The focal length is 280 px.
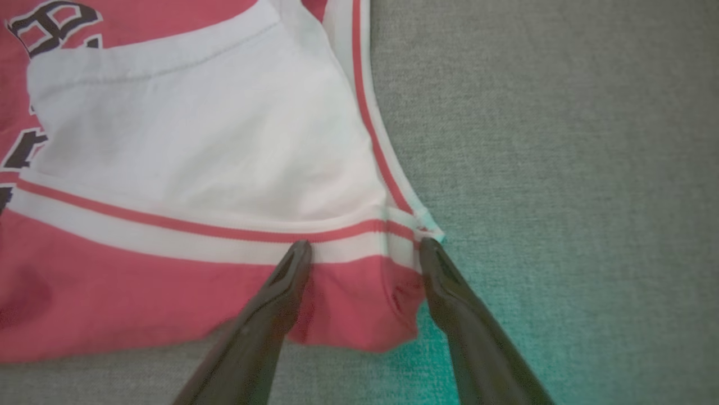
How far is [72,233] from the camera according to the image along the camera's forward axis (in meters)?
0.107

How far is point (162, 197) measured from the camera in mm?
109

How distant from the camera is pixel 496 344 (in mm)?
63

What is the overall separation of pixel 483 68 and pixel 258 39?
0.100 m

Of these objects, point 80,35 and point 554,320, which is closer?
point 554,320

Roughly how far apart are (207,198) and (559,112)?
148 mm

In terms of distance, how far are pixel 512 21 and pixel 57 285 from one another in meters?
0.226

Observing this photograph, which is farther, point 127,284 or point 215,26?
point 215,26

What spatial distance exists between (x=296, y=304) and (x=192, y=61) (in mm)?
118

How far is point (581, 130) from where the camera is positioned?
0.111 metres

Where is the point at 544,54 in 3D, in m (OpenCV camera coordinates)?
(0.082, -0.076, 0.120)

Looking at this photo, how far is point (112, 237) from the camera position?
107mm

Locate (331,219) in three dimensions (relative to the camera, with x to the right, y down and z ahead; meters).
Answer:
(-0.011, -0.002, 0.103)

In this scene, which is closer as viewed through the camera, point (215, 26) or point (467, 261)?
point (467, 261)

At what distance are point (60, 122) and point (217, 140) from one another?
2.72 inches

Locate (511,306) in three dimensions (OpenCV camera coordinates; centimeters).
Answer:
(5.5, 3.0, 10.0)

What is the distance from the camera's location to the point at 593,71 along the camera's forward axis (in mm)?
117

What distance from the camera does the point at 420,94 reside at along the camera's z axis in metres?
0.119

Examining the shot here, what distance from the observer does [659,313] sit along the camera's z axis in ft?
0.313

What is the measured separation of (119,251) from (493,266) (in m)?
0.144

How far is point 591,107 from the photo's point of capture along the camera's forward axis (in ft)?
0.371
